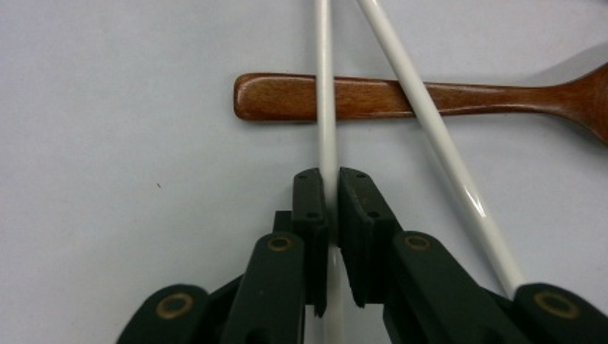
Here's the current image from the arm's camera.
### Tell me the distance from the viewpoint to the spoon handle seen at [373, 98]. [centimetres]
roughly 10.4 cm

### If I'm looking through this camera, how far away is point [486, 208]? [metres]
roughly 0.112 m

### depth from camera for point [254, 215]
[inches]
roughly 4.3 in

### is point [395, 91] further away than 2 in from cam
yes

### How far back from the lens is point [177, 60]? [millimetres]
roughly 105 mm

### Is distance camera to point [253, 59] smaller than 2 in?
no

